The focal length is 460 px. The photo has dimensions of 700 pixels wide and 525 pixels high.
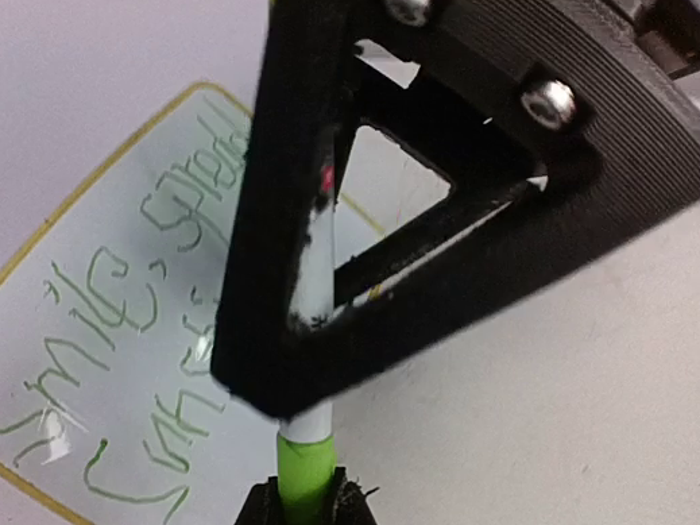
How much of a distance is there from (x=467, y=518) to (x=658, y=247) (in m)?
0.269

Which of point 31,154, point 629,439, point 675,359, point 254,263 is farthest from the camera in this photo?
point 31,154

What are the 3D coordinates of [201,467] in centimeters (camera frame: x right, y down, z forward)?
(-8.2, 11.5, 23.1)

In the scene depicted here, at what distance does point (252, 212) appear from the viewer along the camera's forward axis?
69mm

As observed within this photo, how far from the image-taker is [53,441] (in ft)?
0.606

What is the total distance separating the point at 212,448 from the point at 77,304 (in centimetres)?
11.1

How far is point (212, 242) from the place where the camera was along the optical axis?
0.929ft

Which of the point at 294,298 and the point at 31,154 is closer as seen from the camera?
the point at 294,298

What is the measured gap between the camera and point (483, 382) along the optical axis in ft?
0.996

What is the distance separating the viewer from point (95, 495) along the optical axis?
0.618 feet

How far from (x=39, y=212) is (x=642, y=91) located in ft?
2.100

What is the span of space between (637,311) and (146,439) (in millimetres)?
343

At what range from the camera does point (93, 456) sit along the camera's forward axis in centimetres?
19.5

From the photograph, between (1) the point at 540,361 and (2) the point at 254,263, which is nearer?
(2) the point at 254,263

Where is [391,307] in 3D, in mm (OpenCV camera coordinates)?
(6, 7, 69)

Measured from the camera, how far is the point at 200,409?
0.243 metres

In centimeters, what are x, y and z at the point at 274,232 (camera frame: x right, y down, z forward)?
(-1.2, -0.5, 6.9)

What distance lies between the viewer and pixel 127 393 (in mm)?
219

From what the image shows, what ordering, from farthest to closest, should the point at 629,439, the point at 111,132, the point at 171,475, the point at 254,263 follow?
the point at 111,132 > the point at 629,439 > the point at 171,475 > the point at 254,263

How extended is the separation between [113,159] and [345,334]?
0.245m

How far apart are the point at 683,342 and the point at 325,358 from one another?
31.9cm

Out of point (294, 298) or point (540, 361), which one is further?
point (540, 361)

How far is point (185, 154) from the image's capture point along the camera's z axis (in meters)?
0.290
